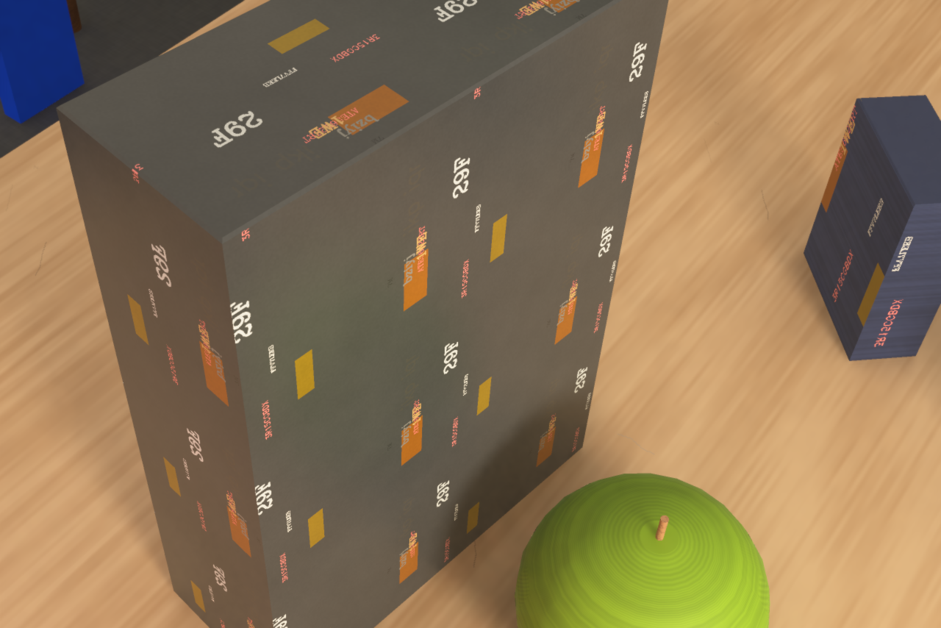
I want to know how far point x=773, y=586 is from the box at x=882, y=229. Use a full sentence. Point x=773, y=586 and the box at x=882, y=229 sit about 147 millimeters from each other.
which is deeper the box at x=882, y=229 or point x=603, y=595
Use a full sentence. Comparing how far the box at x=882, y=229 and point x=603, y=595 are from the camera, the farther is the box at x=882, y=229.
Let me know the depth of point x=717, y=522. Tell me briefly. The depth of point x=717, y=522 is 402 millimeters.
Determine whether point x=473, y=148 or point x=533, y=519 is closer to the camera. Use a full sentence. In this photo, of point x=473, y=148 and point x=533, y=519, the one closer to the camera is point x=473, y=148.
